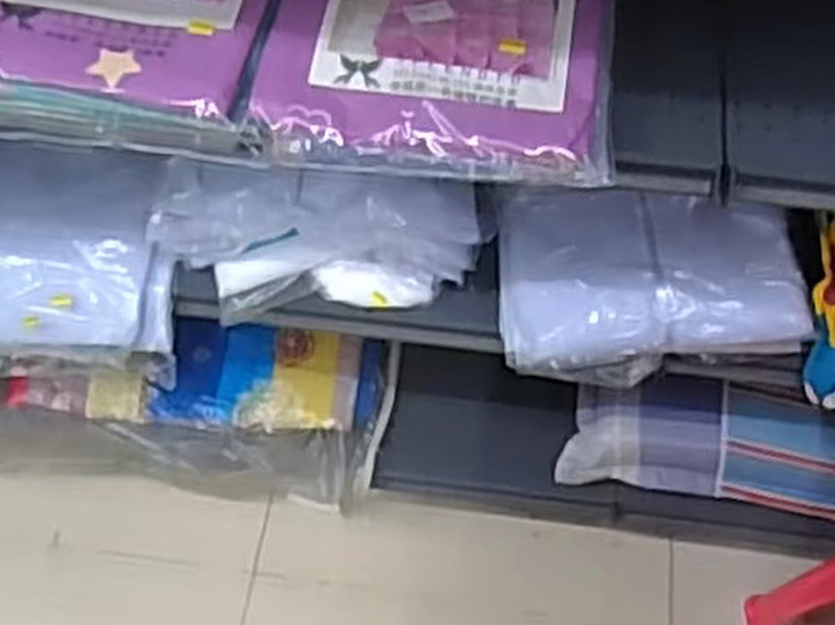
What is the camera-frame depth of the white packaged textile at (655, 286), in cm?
114.4
